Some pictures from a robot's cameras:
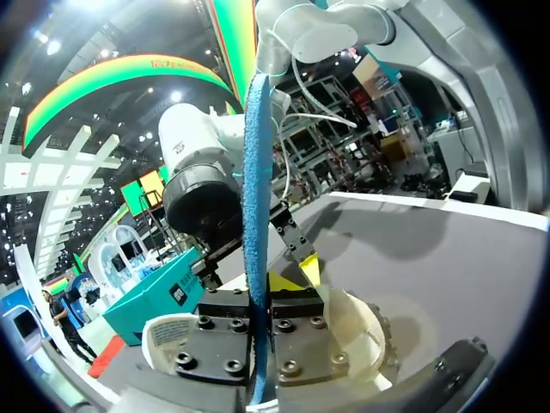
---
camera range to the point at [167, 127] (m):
0.25
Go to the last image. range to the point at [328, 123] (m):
2.25
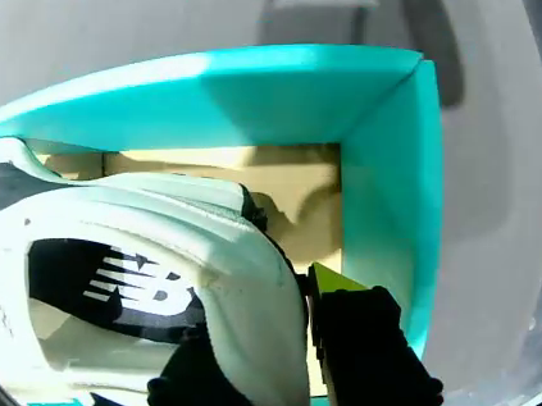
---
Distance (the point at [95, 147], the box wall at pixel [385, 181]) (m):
0.22
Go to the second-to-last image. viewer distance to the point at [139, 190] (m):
5.64
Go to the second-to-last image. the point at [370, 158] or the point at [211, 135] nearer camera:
point at [211, 135]
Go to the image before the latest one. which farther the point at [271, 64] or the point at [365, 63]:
point at [365, 63]
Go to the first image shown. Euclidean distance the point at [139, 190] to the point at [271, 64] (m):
7.23
